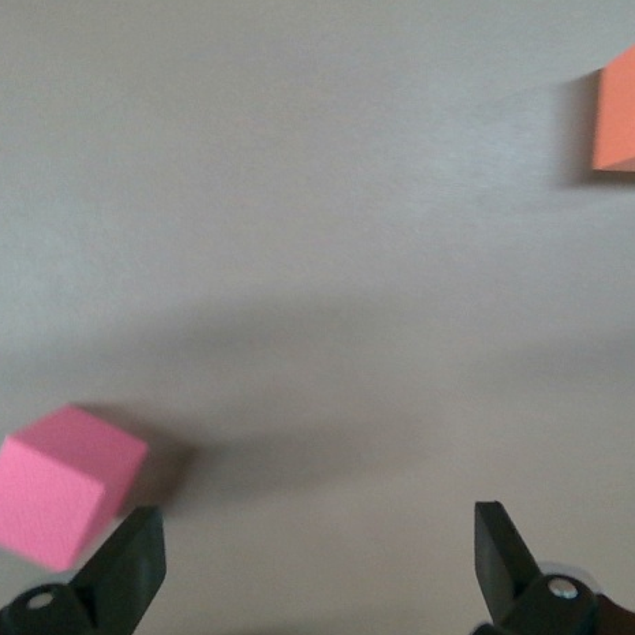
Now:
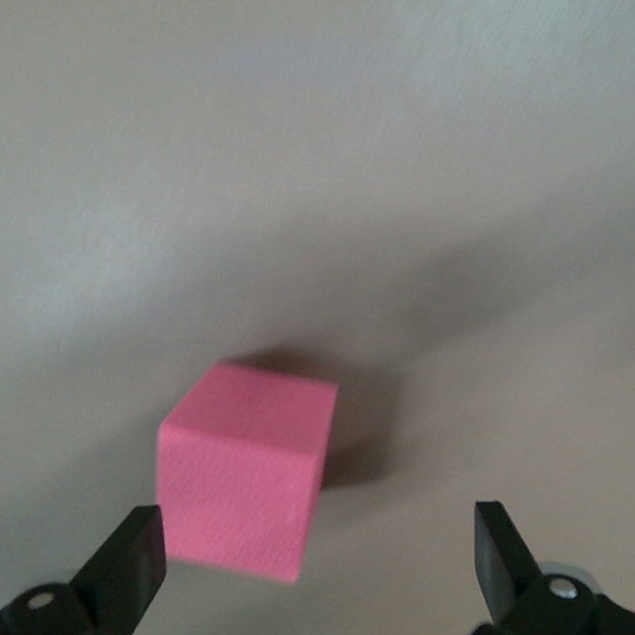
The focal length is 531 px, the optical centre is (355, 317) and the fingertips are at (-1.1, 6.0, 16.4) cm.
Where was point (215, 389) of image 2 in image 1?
[59, 421]
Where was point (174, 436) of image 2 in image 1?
[18, 448]
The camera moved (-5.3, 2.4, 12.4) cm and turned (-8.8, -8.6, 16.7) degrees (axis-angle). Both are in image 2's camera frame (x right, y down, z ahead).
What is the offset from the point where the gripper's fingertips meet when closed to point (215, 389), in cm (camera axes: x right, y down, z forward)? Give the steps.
In image 1: (59, 421)
Lens distortion: small, but the shift is too small to rely on once the turn is undone
Depth ≈ 22.5 cm
Right of the camera = (x - centre x) * depth / focal length = (215 - 355) * 22.5 / 531 = -5.9 cm
Down from the camera = (y - centre y) * depth / focal length = (389 - 317) * 22.5 / 531 = 3.1 cm
From the fingertips = (right, down, depth) - fingertips = (-5.9, 3.1, 22.5) - (-1.1, 6.0, 16.4) = (-4.8, -2.9, 6.1) cm
Is that point where the fingertips would close? no
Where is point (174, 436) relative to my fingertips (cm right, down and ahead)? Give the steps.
In image 1: (18, 448)
Lens distortion: small, but the shift is too small to rely on once the turn is undone
Depth ≈ 19.3 cm
Right of the camera = (x - centre x) * depth / focal length = (174 - 355) * 19.3 / 531 = -6.6 cm
Down from the camera = (y - centre y) * depth / focal length = (436 - 317) * 19.3 / 531 = 4.3 cm
From the fingertips = (right, down, depth) - fingertips = (-6.6, 4.3, 19.3) - (-1.1, 6.0, 16.4) = (-5.5, -1.7, 2.9) cm
Is that point where the fingertips would close? no
